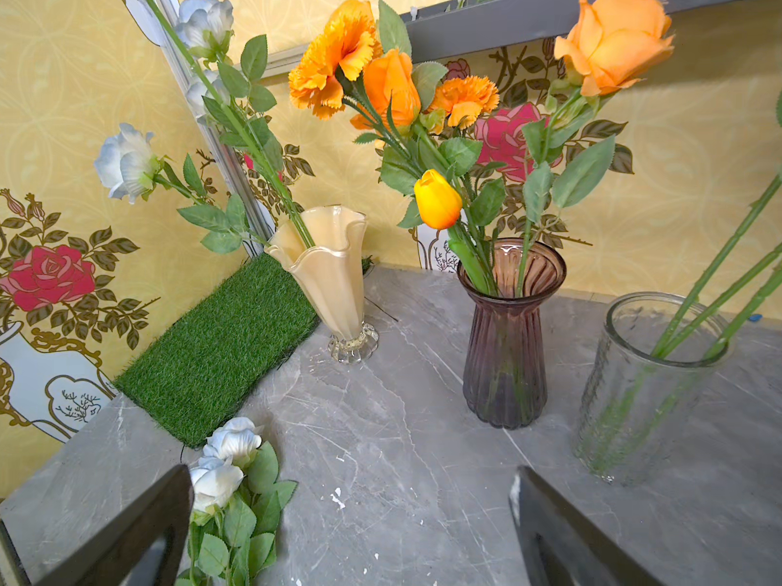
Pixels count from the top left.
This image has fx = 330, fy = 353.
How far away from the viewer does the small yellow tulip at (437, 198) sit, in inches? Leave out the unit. 10.1
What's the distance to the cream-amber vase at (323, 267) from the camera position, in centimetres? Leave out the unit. 42.7
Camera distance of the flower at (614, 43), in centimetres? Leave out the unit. 22.7
